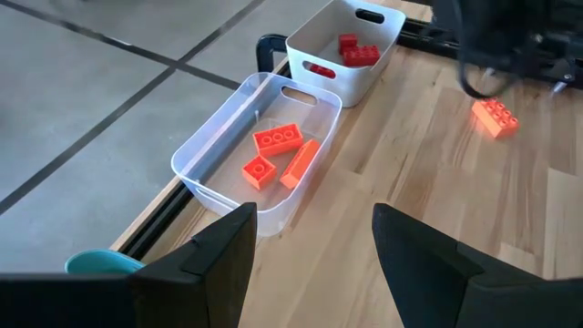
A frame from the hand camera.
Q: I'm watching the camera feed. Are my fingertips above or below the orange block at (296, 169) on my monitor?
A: The fingertips appear below the orange block at (296, 169) in the shot.
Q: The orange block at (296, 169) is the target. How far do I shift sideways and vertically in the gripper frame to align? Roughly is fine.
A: Left by 1 centimeter, down by 8 centimeters.
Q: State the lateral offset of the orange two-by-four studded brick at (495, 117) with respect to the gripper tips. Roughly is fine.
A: Right by 29 centimeters.
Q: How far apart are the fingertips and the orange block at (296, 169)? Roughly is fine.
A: Roughly 27 centimeters.
